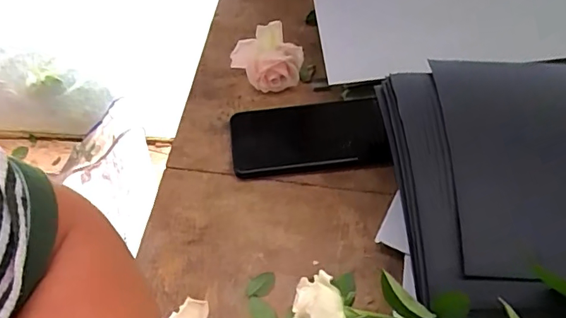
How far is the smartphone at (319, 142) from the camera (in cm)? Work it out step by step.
Edge pixels: (231, 146), (385, 130)
True size parallel to the image plane ≈ 14.8 cm
Apparent size = √((385 − 231)² + (146 − 130)²) = 155 px
Focal length ≈ 500 px
Depth = focal length × true size / apparent size = 500 × 14.8 / 155 = 47.7 cm
